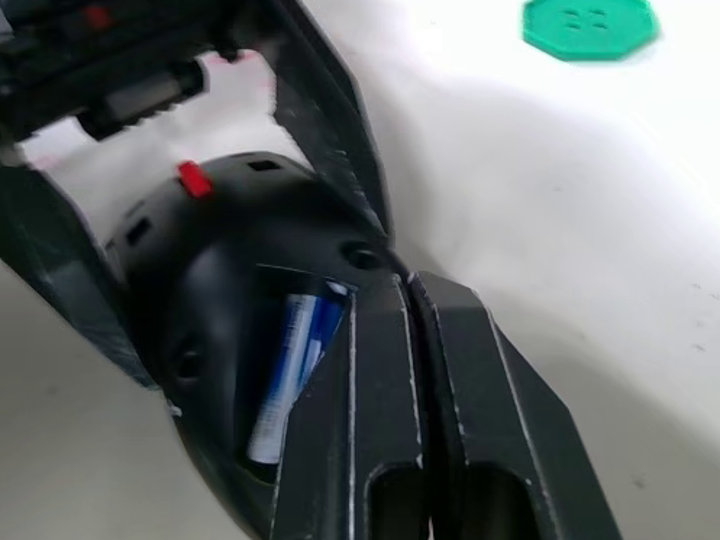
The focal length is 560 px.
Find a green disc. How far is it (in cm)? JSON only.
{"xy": [575, 22], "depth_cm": 19.8}
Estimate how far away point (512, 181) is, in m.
0.16
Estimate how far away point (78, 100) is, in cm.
14.0
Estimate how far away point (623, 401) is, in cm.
11.8
